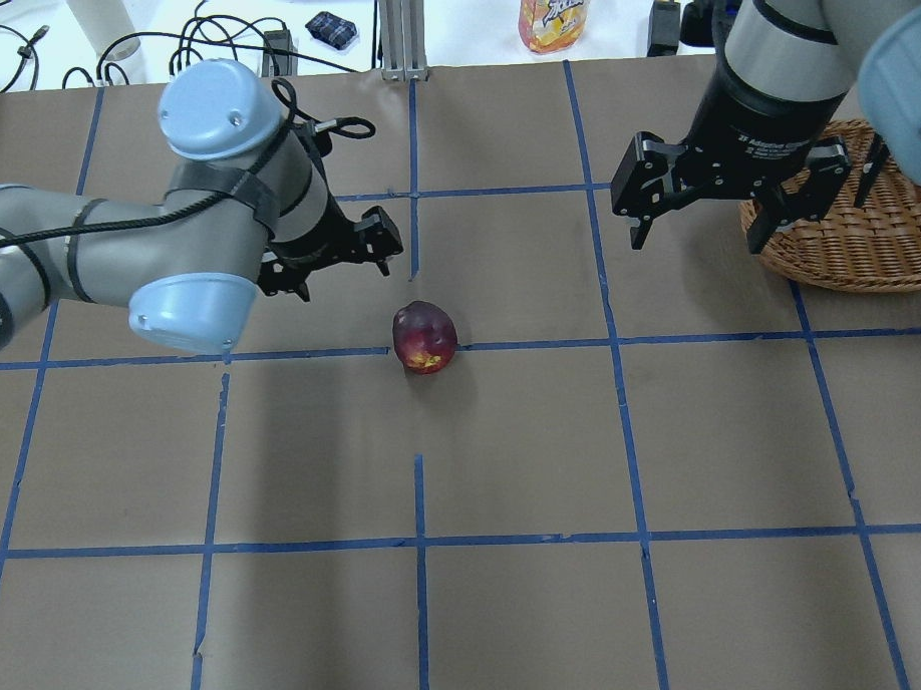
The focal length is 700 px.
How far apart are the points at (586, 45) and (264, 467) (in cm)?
87.7
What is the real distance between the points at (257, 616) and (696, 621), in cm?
46.9
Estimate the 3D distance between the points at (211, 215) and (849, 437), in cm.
74.9
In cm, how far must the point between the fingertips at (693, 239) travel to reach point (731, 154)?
13.3
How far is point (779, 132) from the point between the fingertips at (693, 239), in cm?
15.7
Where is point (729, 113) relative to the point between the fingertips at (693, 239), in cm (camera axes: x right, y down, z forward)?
-3.9, -5.0, -14.5
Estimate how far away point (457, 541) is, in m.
0.782
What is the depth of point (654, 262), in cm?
91.5
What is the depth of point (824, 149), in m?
0.470
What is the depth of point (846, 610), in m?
0.736
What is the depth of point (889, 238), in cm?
90.0
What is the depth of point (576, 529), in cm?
78.1
